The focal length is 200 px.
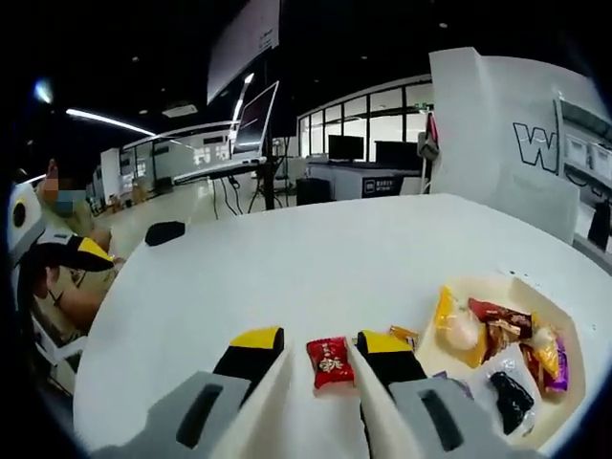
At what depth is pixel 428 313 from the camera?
172 mm

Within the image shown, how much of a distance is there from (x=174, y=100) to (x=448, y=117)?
5.01 metres

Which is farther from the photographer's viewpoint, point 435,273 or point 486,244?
point 486,244

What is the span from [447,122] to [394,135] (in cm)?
156.6

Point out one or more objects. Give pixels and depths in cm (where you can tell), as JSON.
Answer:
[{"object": "red snack packet", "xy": [331, 361], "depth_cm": 12.1}, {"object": "cream tray", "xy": [566, 316]}, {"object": "white table", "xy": [287, 268], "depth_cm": 25.7}]

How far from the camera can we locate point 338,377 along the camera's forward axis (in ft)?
0.36

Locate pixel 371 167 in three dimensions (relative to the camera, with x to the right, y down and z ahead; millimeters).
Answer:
(591, -792, 2065)

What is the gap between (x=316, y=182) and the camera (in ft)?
7.88

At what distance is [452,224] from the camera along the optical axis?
0.42 meters

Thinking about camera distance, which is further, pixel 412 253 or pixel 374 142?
pixel 374 142

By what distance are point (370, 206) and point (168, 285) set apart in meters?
0.50

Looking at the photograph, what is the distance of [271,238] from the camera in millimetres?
344

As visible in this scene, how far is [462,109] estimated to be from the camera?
151.1 centimetres

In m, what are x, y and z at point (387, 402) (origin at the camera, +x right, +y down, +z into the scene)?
(0.023, 0.053, 0.047)

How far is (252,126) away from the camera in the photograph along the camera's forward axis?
0.56 metres

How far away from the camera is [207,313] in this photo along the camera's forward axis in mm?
175

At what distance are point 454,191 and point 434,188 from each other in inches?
11.17

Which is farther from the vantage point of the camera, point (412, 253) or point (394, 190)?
point (394, 190)
